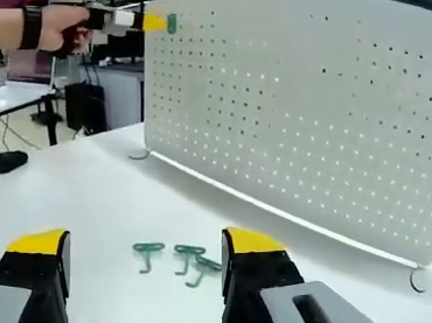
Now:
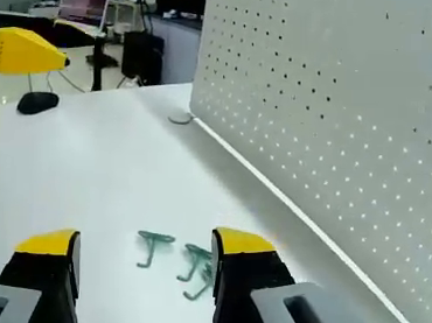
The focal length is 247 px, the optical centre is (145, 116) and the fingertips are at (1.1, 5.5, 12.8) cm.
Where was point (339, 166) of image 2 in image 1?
[294, 160]
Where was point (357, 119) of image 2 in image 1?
[300, 119]
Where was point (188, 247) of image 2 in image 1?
[177, 249]
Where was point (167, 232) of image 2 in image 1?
[156, 241]
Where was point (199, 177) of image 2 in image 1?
[170, 197]
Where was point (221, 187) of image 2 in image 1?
[192, 201]
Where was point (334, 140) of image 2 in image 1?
[285, 142]
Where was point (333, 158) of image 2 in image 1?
[288, 156]
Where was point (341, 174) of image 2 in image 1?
[298, 166]
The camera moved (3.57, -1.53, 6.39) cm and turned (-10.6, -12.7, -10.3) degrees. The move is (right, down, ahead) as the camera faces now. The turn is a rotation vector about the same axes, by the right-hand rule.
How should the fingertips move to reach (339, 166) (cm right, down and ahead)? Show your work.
Same point in image 1: (294, 160)
Lens distortion: too large to triangulate
Depth ≈ 24.3 cm
Right of the camera ≈ 25.2 cm
Down from the camera ≈ 6.4 cm
Offset = (right, down, depth) - fingertips = (25.2, 6.4, 24.3) - (1.1, 5.5, 12.8) = (24.1, 0.9, 11.5) cm
Between the fingers? no
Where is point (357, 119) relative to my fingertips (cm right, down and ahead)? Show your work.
Same point in image 1: (300, 119)
Lens distortion: too large to triangulate
Depth ≈ 21.5 cm
Right of the camera ≈ 25.6 cm
Down from the camera ≈ 0.3 cm
Offset = (right, down, depth) - fingertips = (25.6, 0.3, 21.5) - (1.1, 5.5, 12.8) = (24.5, -5.2, 8.7) cm
Between the fingers? no
